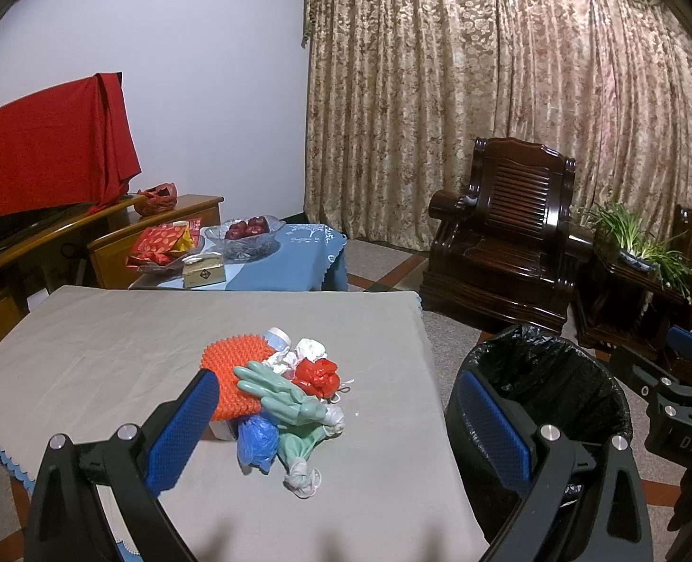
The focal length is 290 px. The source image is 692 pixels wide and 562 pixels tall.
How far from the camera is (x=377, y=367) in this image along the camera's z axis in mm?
472

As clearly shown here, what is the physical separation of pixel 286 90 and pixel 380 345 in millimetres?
2510

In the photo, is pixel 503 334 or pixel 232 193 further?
pixel 232 193

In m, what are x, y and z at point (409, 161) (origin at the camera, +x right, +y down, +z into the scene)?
(0.504, -0.944, 2.138)

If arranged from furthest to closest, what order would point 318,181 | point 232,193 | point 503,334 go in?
point 318,181, point 232,193, point 503,334

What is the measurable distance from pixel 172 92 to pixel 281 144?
112.4 centimetres

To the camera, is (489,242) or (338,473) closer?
(338,473)

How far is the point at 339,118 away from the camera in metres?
2.289

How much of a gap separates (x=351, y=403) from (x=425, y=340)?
8.72 inches

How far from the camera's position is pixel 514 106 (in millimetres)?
1462

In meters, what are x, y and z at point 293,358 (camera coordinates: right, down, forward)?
(-0.073, 0.107, 0.388)

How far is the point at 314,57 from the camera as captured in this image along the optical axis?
216.2 cm

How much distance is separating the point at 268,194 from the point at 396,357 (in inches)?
87.90

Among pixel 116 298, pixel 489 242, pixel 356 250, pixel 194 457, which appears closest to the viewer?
pixel 194 457

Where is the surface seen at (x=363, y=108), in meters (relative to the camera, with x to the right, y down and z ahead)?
(0.149, -1.442, 2.129)

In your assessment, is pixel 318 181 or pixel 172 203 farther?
pixel 318 181

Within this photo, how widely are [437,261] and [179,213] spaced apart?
4.493 ft

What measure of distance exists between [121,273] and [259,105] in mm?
1700

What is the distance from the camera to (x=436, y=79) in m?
1.739

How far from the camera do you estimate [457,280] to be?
54.67 inches

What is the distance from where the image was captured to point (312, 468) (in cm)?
30.4

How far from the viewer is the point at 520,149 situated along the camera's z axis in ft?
4.901

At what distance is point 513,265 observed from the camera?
126.9cm
